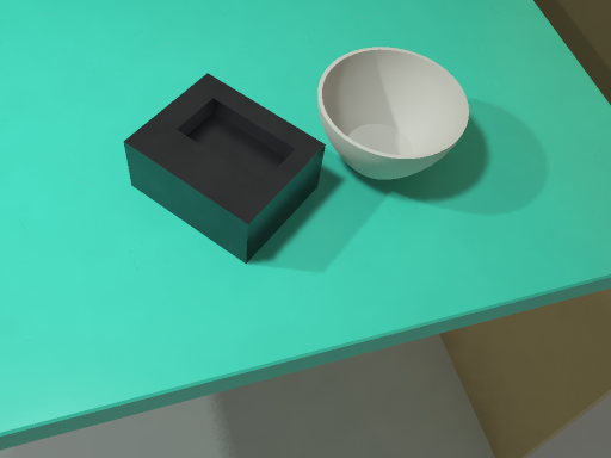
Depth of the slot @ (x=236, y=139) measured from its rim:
17 millimeters
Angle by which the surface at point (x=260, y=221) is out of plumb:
1 deg
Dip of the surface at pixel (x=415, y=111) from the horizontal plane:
59 deg
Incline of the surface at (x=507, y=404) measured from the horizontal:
90 deg
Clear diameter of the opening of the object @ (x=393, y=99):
122 millimeters
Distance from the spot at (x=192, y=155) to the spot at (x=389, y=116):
205 millimeters
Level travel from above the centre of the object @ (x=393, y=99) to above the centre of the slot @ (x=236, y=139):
137 millimeters
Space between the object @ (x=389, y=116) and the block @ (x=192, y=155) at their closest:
9 millimeters
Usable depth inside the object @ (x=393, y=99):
65 millimeters
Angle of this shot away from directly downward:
34 deg
